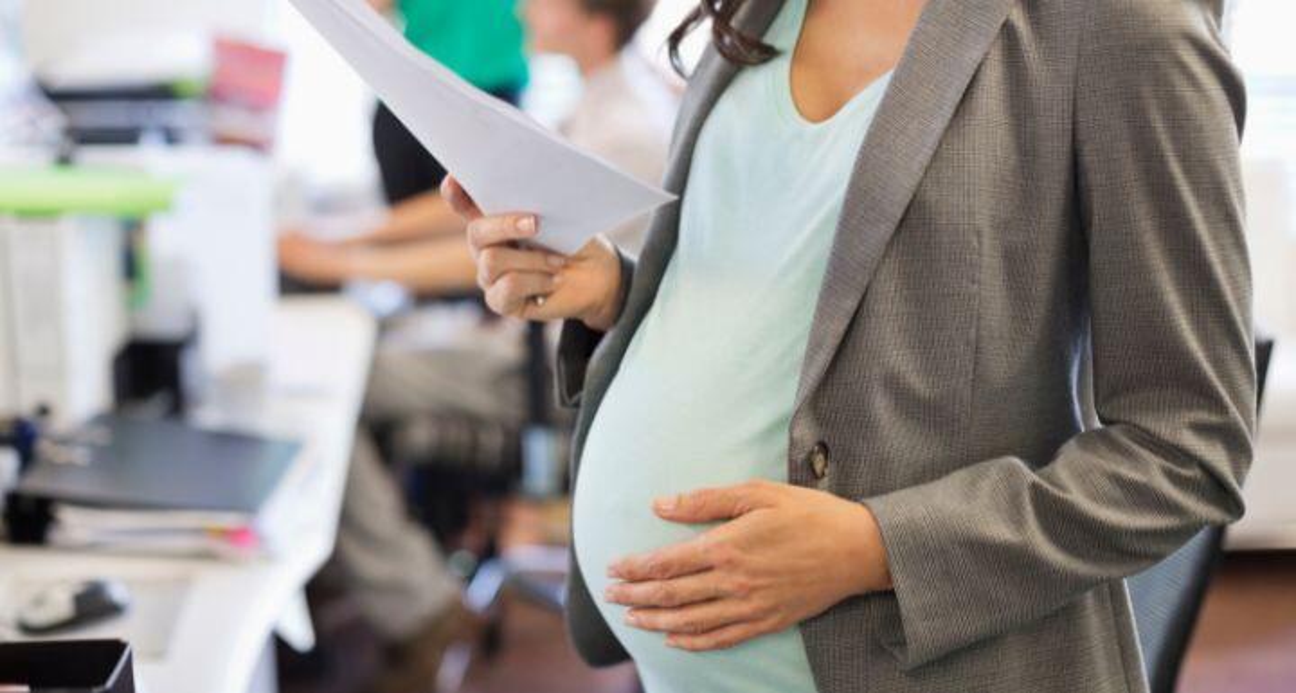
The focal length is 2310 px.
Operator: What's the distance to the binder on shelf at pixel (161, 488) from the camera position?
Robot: That's 257.9 cm.
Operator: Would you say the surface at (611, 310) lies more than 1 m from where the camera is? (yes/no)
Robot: Yes
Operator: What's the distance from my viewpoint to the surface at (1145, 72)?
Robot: Estimated at 162.1 cm.
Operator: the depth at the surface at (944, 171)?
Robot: Around 168.3 cm.
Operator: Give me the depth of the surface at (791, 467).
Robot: Depth: 173.5 cm.
